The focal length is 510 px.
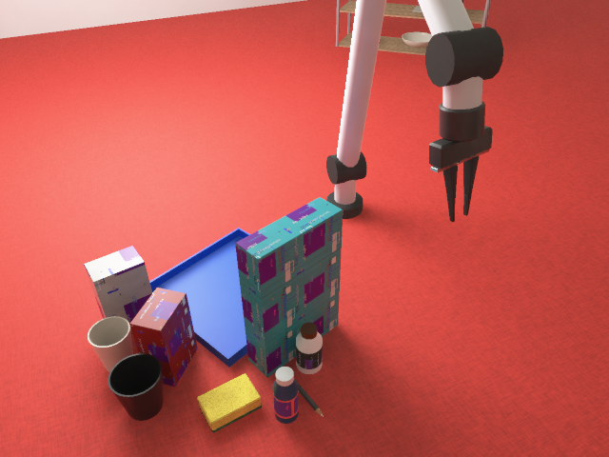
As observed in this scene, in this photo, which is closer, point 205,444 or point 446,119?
point 446,119

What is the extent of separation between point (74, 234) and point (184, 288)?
0.39 m

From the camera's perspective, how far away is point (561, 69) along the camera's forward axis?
2.25 meters

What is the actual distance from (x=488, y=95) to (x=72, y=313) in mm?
1694

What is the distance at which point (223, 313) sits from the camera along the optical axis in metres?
1.10

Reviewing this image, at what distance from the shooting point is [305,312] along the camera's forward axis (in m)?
0.96

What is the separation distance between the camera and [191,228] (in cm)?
135.2

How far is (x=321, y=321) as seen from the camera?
1.02m

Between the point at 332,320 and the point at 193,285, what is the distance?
0.34 m

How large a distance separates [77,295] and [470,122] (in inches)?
35.61

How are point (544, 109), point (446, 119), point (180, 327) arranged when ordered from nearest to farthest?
point (446, 119)
point (180, 327)
point (544, 109)

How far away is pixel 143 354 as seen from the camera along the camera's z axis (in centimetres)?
90.6

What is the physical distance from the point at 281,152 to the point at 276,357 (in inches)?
34.08

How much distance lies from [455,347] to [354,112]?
0.56 m

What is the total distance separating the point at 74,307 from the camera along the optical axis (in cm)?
112.5

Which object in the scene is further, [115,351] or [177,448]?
[115,351]

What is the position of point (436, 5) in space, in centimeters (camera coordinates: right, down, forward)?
(19.6, -33.2, 76.3)

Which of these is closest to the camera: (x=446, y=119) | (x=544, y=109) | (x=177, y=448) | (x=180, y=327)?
(x=446, y=119)

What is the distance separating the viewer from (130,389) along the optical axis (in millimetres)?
926

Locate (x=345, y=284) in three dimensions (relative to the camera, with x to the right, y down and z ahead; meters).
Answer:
(0.095, 0.127, 1.175)

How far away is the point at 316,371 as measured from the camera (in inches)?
38.52

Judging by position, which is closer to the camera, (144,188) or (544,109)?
(144,188)

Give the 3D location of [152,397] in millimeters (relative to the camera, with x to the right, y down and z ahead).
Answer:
(-257, 286, 869)
